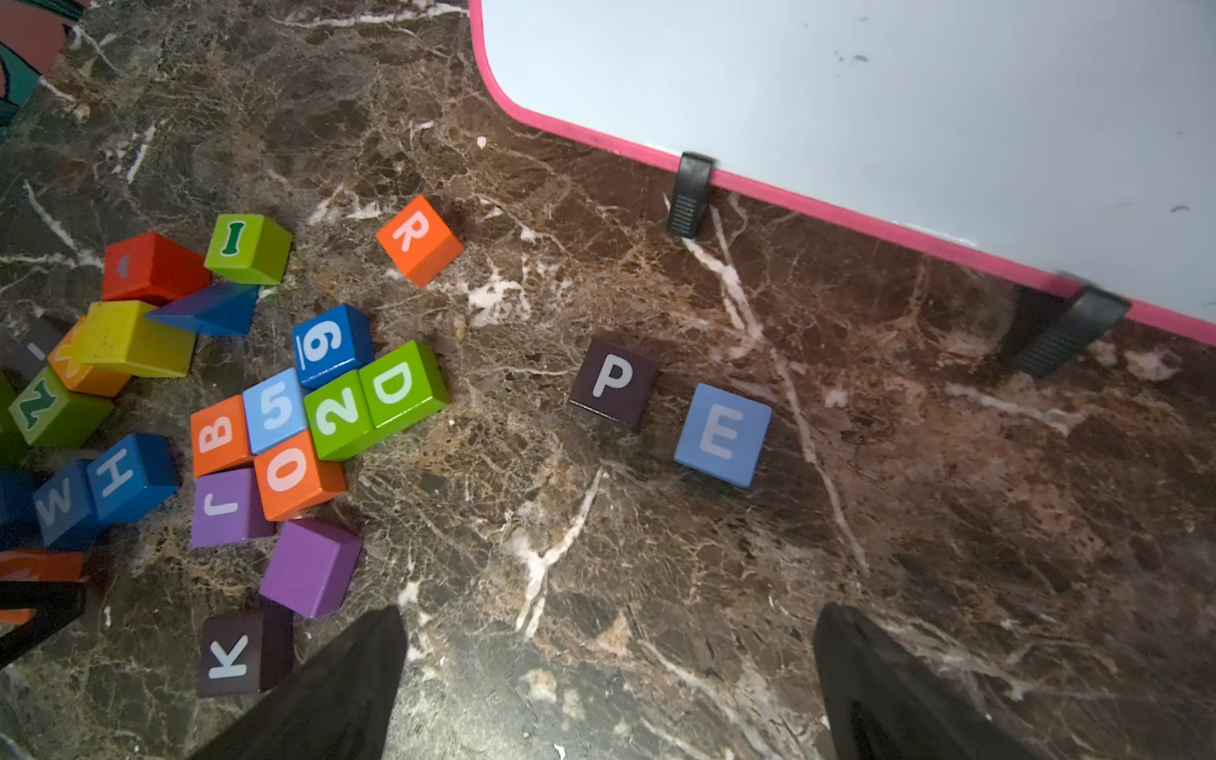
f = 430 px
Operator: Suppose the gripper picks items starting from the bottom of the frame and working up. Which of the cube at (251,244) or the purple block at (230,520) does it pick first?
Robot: the purple block
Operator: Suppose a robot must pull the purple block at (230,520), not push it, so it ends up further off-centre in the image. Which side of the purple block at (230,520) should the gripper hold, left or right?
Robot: left
